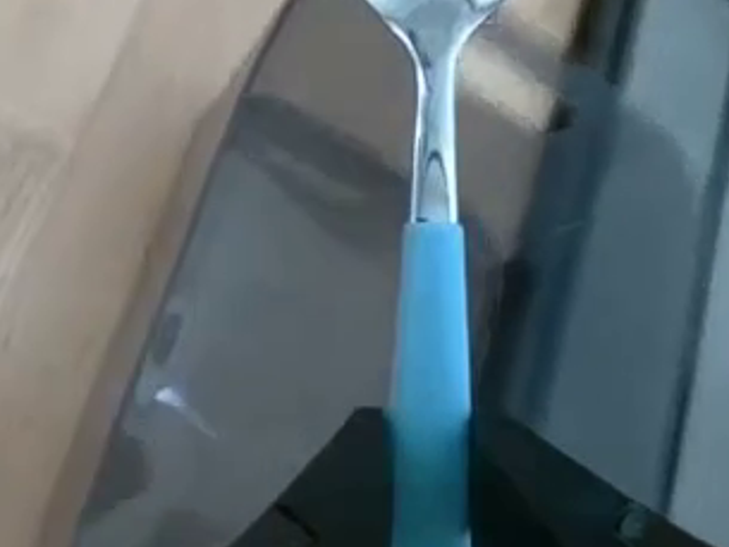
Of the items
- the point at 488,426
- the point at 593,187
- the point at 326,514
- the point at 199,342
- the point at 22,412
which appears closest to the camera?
the point at 326,514

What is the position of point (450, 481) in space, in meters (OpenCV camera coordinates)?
(0.010, 0.025, 0.094)

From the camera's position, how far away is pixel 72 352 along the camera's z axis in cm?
21.3

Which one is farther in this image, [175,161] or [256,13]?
[256,13]

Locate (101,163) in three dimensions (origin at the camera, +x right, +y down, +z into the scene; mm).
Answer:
(-77, -32, 226)

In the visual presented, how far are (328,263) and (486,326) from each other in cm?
6.7

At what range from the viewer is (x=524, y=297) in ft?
0.942

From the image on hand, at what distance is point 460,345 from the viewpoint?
10.0cm

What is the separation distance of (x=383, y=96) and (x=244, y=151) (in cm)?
6.1

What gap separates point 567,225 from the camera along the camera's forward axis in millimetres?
304

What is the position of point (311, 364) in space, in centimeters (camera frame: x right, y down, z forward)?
(-1.7, 3.0, 25.1)

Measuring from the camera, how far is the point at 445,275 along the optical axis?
0.332 ft

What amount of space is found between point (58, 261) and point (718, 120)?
6.166 ft

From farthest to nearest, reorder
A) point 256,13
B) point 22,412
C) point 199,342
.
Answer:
point 256,13
point 199,342
point 22,412

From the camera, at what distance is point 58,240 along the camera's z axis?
216 millimetres

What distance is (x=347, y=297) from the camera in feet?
0.859

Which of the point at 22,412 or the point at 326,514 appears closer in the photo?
the point at 326,514

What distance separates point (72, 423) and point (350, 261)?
10.4 cm

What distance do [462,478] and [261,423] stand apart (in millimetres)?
152

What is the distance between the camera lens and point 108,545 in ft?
0.686

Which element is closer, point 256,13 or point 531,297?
point 256,13

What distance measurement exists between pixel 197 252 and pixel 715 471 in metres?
1.684

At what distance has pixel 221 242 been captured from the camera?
24.1 cm
